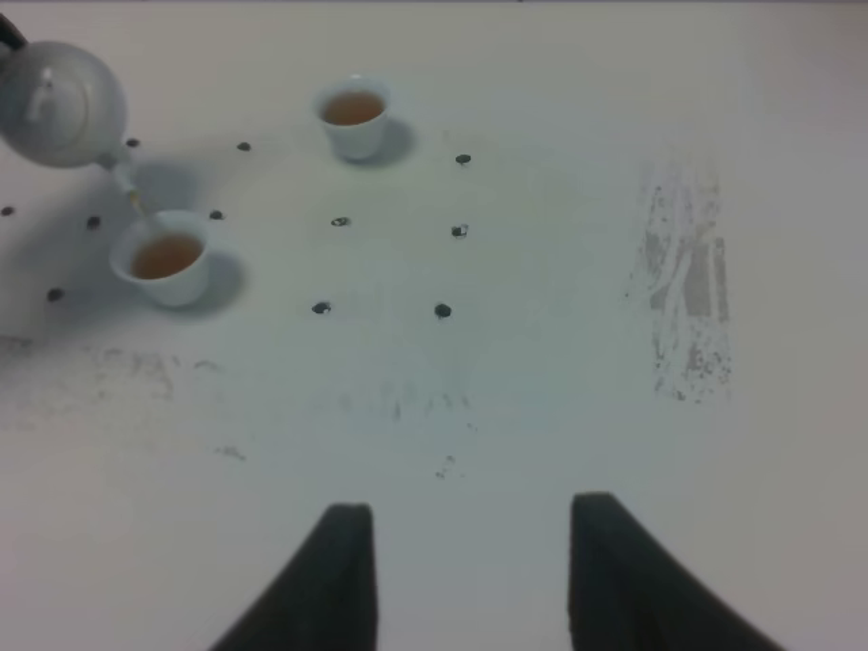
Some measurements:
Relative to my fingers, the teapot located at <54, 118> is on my left.
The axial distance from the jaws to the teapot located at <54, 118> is 350 mm.
